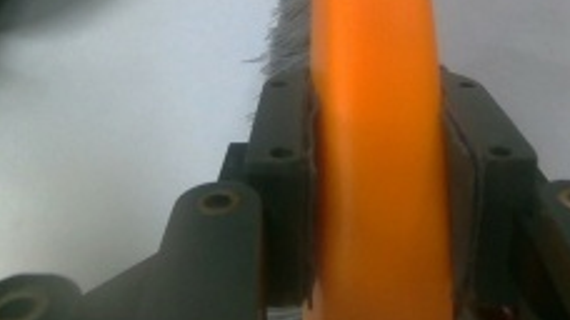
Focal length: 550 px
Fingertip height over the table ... 0.038 m
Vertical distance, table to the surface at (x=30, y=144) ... 0.000 m
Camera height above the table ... 0.135 m
